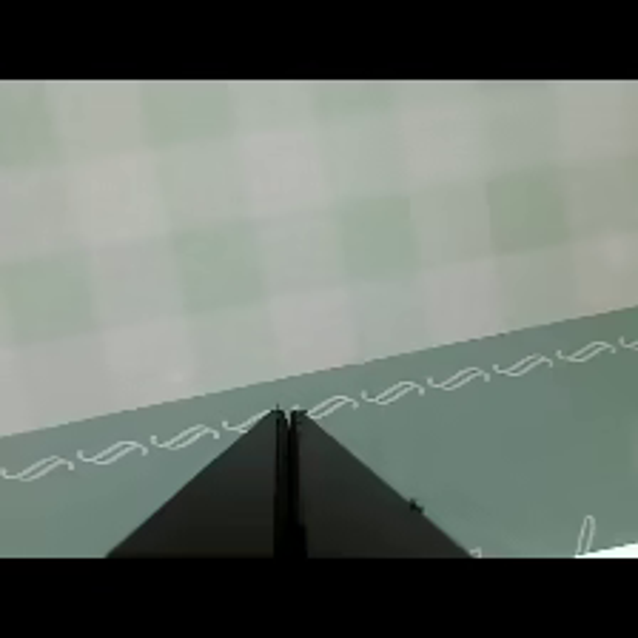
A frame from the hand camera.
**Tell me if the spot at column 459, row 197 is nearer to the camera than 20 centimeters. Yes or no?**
no

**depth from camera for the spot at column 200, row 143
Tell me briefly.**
Along the camera's viewing axis, the spot at column 200, row 143 is 32.1 centimeters out.

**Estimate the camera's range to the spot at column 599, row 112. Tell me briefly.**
The distance between the lens and the spot at column 599, row 112 is 34.8 centimeters.

